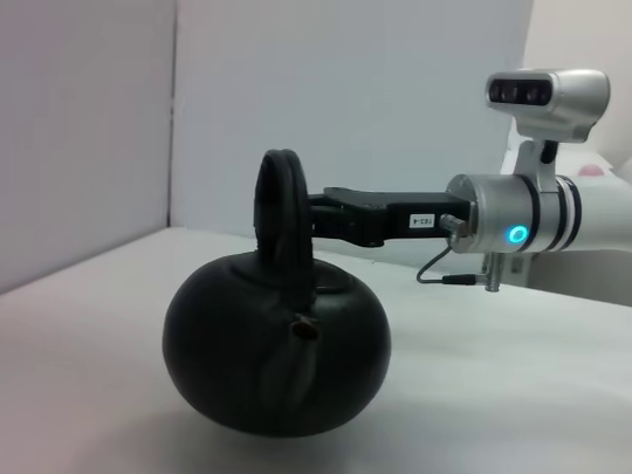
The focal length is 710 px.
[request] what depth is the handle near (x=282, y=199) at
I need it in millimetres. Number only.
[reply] 361
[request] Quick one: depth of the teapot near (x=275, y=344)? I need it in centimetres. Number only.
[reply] 35.1
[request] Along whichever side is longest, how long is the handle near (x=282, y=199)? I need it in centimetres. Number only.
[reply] 7.3
